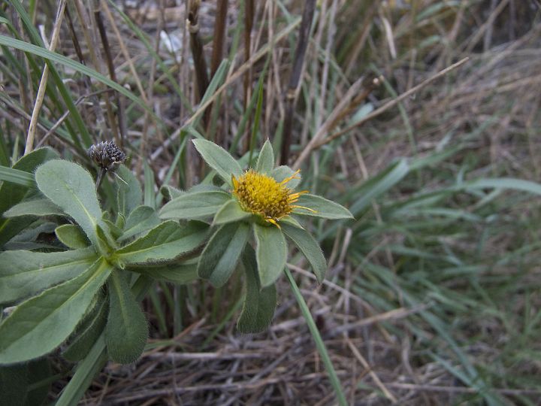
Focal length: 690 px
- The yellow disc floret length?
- about 2.7 centimeters
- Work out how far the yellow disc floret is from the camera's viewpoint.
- about 22.9 centimeters
